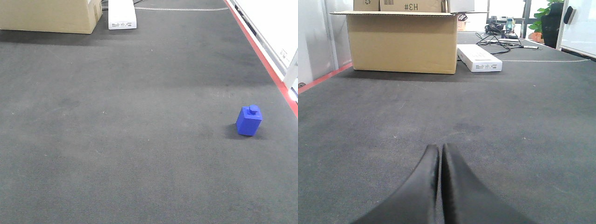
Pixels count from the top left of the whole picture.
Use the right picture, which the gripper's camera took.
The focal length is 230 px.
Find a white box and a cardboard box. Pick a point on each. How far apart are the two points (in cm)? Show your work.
White box: at (479, 57), depth ≈ 110.4 cm
Cardboard box: at (403, 42), depth ≈ 95.9 cm
Offset across the image ≈ 34.5 cm
Depth offset = 110.4 − 95.9 = 14.5 cm
Straight-line distance = √(offset across the image² + depth offset²) = √(34.5² + 14.5²) = 37.4 cm
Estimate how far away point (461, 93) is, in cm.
76.8
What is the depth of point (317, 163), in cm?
40.8
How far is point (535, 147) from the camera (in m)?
0.461
